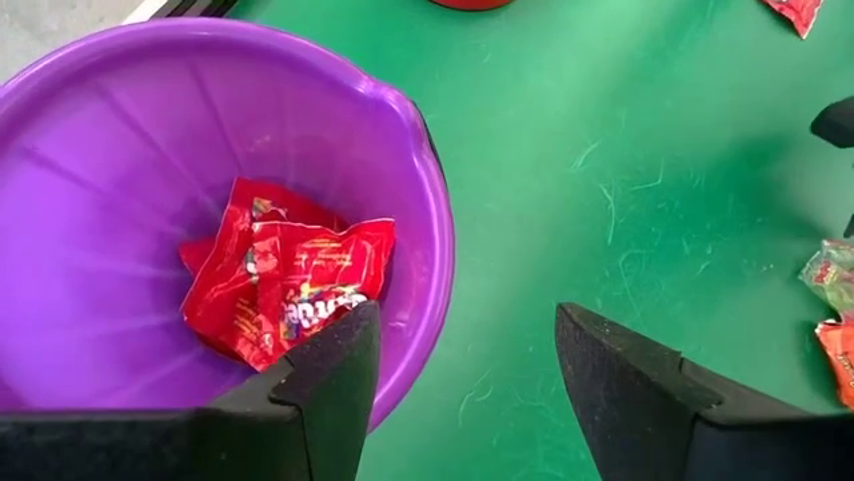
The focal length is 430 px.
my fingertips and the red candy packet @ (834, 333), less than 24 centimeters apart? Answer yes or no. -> no
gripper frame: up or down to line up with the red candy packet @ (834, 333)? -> down
